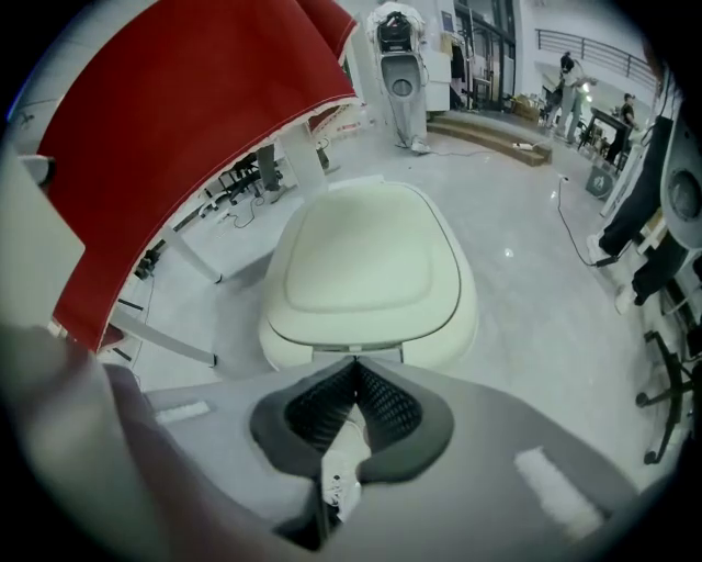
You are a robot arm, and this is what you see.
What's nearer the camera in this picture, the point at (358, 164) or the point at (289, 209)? point at (289, 209)
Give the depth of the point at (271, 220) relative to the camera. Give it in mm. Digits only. 1058
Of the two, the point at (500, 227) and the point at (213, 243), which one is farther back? point at (213, 243)
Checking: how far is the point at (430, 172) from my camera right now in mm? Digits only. 1053
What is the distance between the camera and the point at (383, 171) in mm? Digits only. 1177
